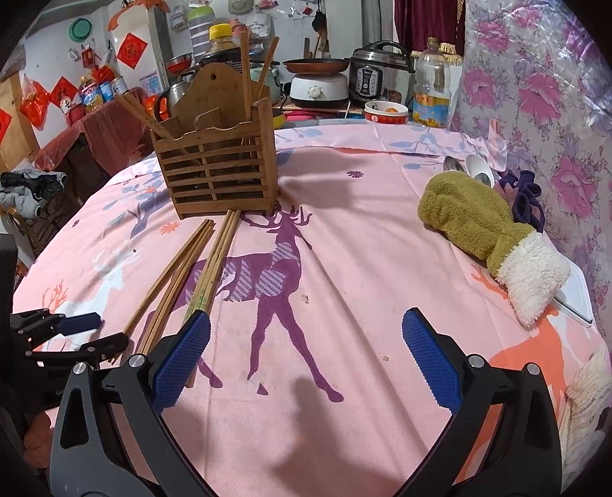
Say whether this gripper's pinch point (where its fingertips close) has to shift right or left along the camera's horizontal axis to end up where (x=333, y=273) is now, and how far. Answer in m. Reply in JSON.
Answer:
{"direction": "right", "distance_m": 0.023}

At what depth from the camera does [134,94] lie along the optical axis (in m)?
1.27

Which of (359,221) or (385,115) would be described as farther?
(385,115)

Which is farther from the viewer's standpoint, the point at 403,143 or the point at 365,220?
the point at 403,143

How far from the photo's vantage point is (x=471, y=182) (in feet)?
0.71

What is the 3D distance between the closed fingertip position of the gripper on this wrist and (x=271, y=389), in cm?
6.6

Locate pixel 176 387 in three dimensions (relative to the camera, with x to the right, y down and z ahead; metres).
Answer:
(-0.049, 0.054, 0.067)

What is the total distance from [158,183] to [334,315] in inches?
16.90

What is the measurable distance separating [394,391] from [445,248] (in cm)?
15.6

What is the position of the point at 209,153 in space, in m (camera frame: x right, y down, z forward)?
(-0.111, -0.104, 0.238)

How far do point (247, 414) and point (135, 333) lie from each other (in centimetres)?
13.1

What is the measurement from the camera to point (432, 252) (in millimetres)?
213

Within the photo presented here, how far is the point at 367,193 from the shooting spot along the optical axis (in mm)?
299

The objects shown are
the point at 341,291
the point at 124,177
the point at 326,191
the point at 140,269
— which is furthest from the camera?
the point at 124,177

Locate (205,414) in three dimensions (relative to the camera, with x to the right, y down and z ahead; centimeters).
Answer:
(-6.9, 11.7, 12.0)

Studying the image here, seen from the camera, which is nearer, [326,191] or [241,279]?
[241,279]

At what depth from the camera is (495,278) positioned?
177 mm

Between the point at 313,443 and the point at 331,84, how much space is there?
901 millimetres

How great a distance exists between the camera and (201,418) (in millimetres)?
118

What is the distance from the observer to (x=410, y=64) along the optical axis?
1.997ft

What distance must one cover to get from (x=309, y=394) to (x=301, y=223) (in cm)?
17.7

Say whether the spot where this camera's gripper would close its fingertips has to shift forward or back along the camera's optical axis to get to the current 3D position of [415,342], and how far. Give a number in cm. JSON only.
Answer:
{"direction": "back", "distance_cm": 3.7}

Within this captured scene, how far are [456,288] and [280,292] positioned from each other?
0.519 feet

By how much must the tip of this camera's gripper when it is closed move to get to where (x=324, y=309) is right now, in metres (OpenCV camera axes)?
(0.014, 0.014, 0.051)

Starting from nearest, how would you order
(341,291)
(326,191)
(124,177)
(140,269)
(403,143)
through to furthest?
(341,291) < (140,269) < (326,191) < (403,143) < (124,177)

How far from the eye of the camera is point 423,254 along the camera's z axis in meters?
0.21

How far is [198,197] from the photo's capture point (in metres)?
0.28
